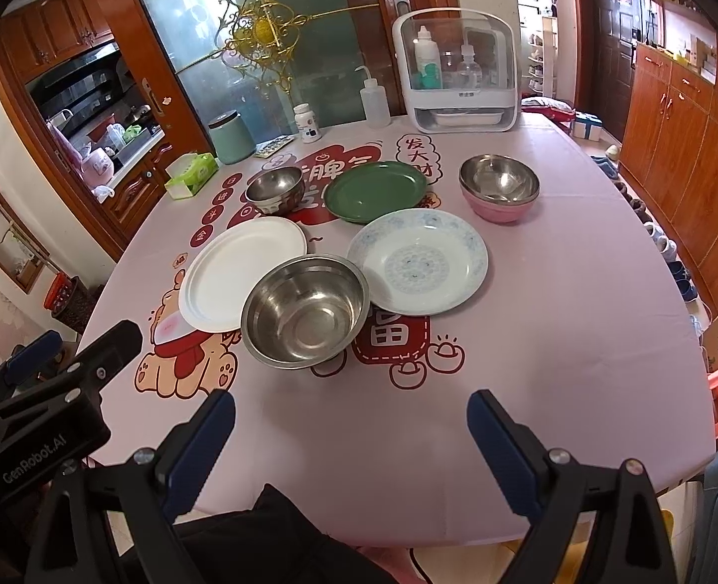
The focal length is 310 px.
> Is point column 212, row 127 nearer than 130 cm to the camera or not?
Yes.
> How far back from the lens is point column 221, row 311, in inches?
16.5 in.
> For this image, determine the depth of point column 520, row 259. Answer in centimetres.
37.1 cm.
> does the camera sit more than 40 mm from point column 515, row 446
Yes.
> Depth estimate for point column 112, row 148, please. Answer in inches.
46.8 in.
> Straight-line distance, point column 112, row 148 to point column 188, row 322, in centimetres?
165.6 cm.
